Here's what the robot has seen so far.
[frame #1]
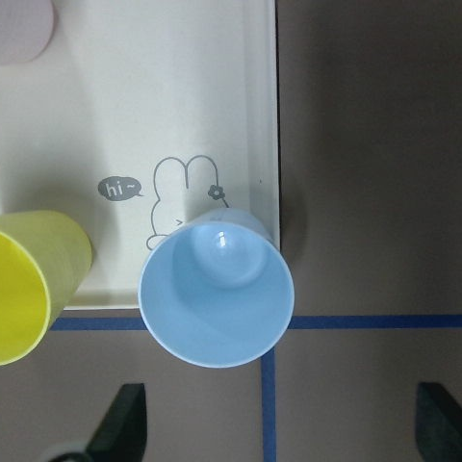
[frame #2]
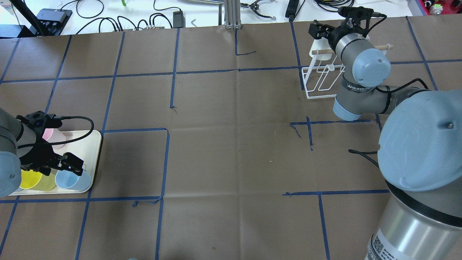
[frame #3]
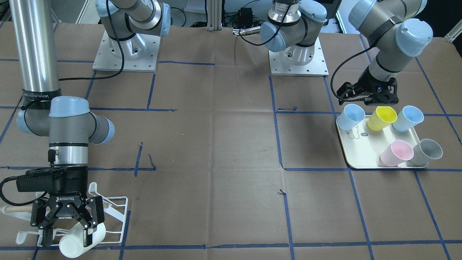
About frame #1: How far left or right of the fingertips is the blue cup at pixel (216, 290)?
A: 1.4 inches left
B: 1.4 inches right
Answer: A
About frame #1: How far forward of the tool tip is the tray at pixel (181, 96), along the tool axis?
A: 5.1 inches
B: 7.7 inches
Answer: A
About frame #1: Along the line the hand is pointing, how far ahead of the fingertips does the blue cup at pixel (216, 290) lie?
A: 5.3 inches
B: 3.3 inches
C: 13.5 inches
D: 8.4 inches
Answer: A
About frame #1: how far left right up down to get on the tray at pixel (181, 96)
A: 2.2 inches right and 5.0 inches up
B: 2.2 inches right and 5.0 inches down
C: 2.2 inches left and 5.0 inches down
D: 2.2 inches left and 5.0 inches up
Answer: D
